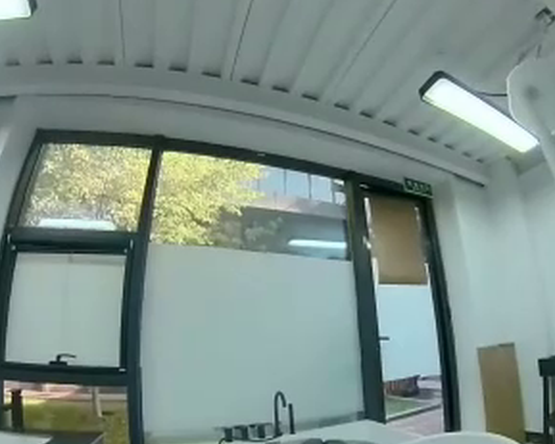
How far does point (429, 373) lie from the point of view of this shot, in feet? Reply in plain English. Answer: The scene depth at point (429, 373) is 9.5 feet.
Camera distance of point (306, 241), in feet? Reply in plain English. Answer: Measured from the camera, point (306, 241) is 10.5 feet away.
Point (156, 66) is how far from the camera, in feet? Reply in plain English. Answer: The range from the camera to point (156, 66) is 9.1 feet.
